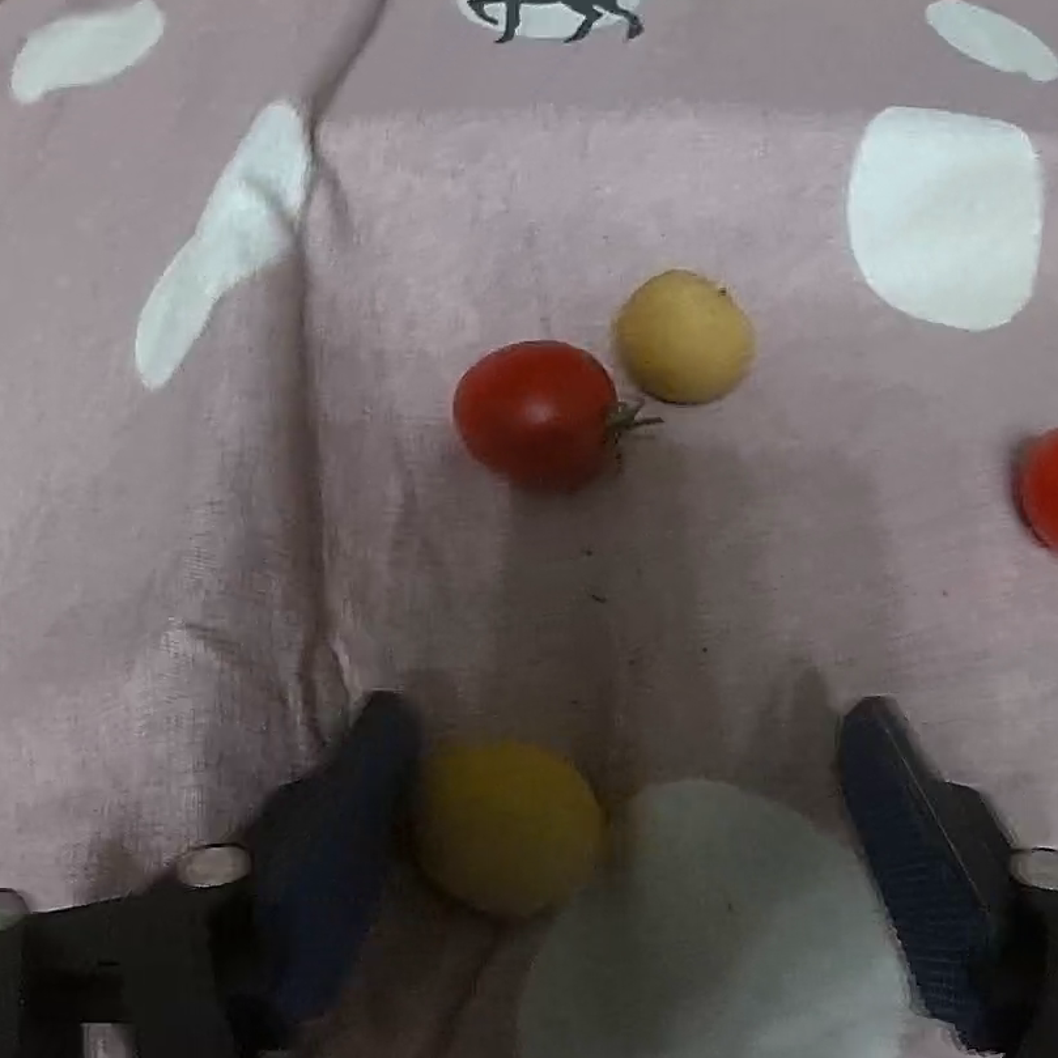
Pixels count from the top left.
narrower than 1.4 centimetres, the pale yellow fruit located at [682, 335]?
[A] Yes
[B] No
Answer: B
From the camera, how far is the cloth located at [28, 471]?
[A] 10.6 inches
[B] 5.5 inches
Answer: B
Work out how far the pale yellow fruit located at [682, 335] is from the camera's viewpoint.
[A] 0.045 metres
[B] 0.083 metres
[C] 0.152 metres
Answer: C
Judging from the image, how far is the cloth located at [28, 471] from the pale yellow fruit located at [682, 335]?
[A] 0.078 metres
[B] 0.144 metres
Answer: B
